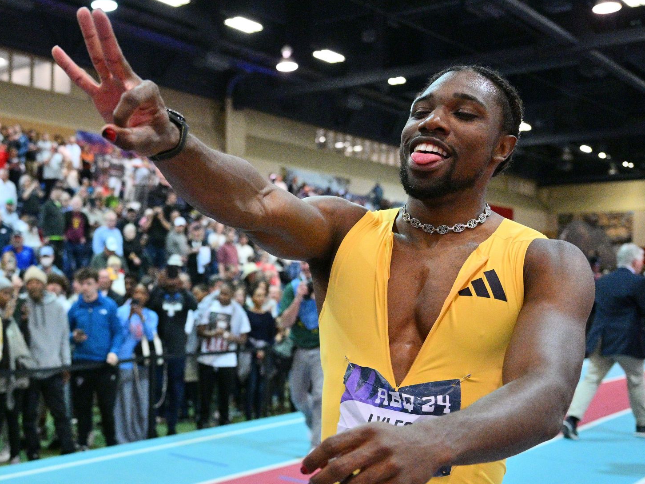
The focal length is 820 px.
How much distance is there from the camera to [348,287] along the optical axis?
7.13 feet

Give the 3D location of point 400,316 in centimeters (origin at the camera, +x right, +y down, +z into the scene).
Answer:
(20, 19, 212)

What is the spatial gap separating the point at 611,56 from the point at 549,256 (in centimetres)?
2026

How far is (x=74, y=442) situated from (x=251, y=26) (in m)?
10.9

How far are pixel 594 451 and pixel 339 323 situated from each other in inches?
308

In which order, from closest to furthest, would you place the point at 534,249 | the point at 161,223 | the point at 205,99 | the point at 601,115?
the point at 534,249
the point at 161,223
the point at 205,99
the point at 601,115

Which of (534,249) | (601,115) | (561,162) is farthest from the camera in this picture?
(561,162)

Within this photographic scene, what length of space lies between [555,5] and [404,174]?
16.6m

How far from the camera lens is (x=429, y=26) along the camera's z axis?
20.1 metres

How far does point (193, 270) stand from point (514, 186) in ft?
97.6

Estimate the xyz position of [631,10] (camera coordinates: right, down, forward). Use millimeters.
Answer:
(6773, -5079, 18269)

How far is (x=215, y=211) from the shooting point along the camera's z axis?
6.46 ft

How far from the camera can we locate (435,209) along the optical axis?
2.25 metres

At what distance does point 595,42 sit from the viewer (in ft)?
61.1

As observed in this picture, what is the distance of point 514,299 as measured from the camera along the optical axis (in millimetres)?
2024

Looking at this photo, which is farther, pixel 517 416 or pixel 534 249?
pixel 534 249

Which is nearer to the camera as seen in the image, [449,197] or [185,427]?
[449,197]

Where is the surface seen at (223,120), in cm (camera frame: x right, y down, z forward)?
(-303, -371, 2480)

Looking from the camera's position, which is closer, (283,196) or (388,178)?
(283,196)

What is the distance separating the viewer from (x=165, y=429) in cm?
1050

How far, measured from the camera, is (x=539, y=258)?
2.07 m

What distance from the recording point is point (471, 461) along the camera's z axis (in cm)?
147

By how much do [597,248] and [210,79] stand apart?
2500 cm
